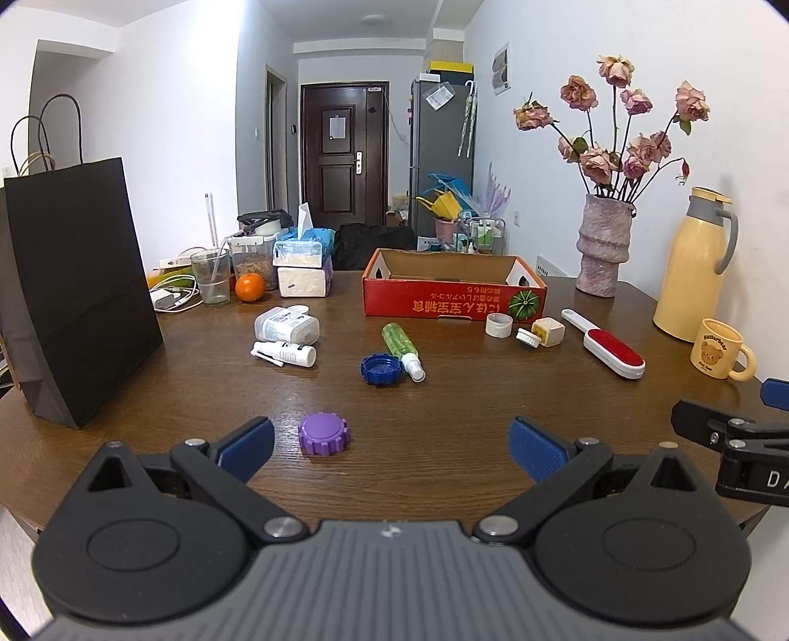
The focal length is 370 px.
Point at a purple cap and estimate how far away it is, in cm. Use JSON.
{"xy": [324, 435], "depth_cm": 35.5}
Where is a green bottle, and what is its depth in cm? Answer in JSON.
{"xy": [395, 339], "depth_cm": 52.7}
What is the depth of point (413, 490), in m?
0.315
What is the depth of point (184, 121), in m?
2.300
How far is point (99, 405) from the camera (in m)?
0.382
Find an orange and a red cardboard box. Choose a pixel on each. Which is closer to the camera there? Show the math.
Orange: at (250, 288), depth: about 69.8 cm
Red cardboard box: at (404, 283), depth: about 62.3 cm
Depths: 62.3 < 69.8
Closer: red cardboard box
